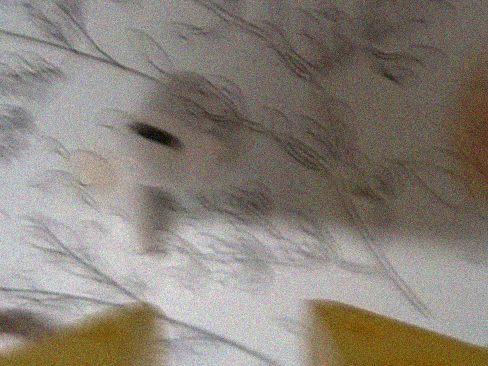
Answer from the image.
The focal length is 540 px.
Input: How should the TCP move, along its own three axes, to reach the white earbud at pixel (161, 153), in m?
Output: left by 0.014, then up by 0.019, then forward by 0.029
